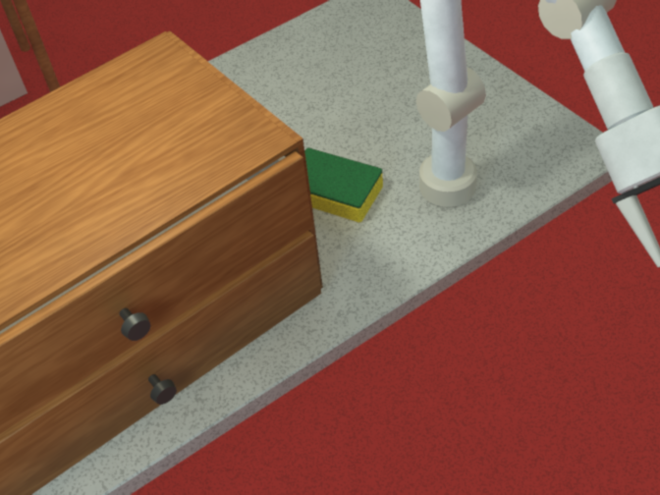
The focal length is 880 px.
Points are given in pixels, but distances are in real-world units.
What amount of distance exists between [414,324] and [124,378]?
3.241 ft

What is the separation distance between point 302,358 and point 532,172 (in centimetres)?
39.2

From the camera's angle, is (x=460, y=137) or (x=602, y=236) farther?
(x=602, y=236)

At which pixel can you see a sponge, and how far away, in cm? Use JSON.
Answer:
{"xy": [342, 185], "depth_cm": 109.7}

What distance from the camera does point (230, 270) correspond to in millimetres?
883

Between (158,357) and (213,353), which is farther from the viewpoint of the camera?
(213,353)

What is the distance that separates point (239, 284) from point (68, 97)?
27.0 centimetres

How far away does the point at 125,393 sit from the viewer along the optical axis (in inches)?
34.97

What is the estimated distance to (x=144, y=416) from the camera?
3.097 ft

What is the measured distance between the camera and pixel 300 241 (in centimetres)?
93.7

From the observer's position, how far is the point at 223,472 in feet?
5.274

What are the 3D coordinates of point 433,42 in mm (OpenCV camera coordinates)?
(110, -217, 944)

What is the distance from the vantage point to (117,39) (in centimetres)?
248.5

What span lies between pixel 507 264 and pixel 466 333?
0.197 meters

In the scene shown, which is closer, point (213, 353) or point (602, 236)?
point (213, 353)

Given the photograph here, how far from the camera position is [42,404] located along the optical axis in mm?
815

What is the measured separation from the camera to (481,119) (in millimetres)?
1201

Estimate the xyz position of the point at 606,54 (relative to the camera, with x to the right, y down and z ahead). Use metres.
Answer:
(0.273, -0.191, 0.888)
